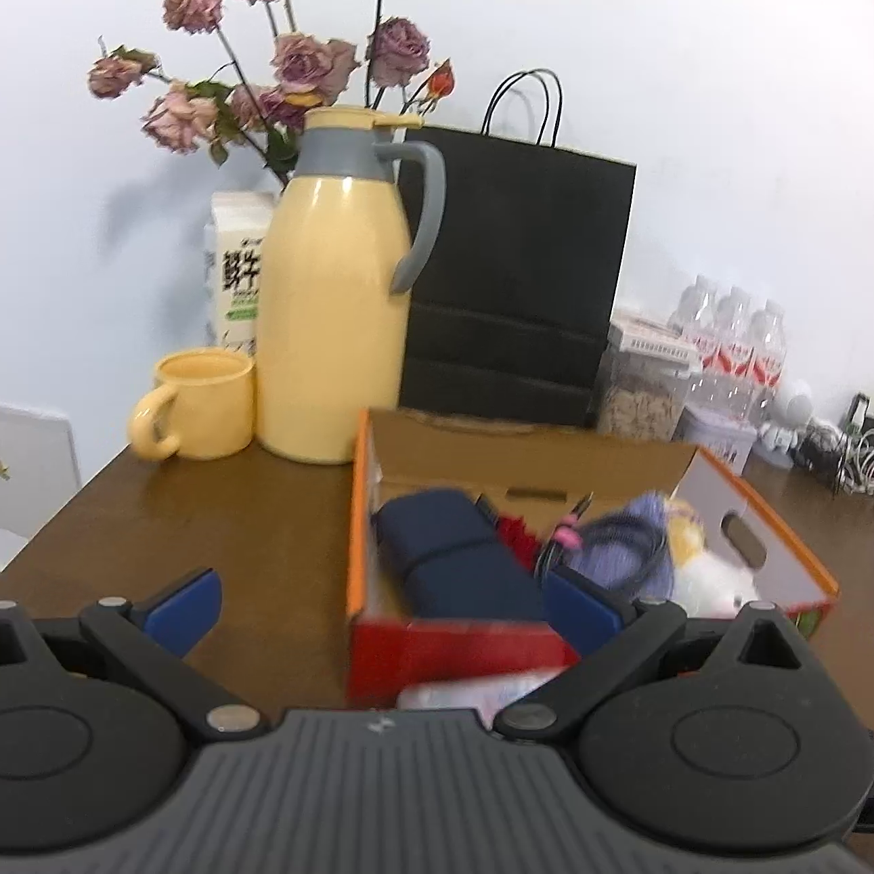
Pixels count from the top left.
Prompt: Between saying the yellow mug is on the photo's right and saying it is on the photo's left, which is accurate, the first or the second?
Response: The second.

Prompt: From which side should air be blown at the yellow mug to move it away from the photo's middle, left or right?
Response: Right.

